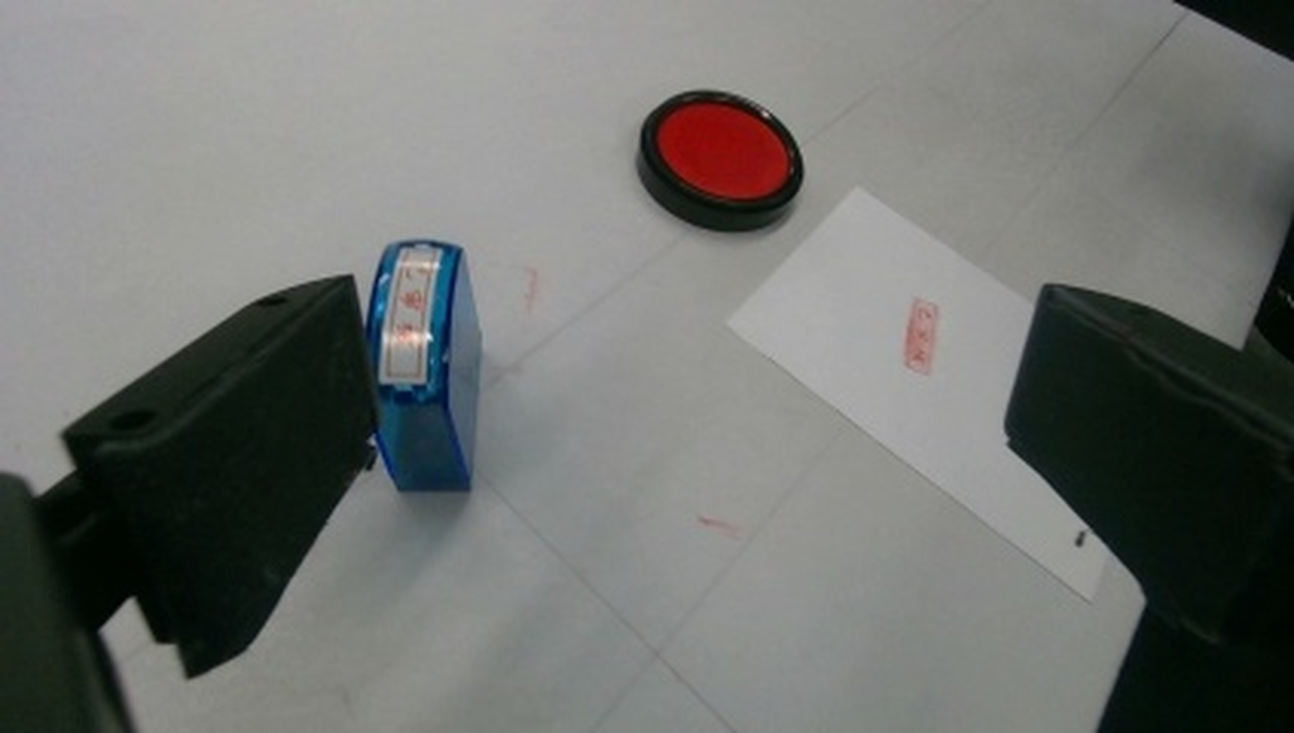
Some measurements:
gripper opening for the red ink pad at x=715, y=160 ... 0.068 m
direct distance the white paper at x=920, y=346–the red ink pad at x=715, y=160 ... 0.108 m
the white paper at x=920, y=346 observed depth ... 0.251 m
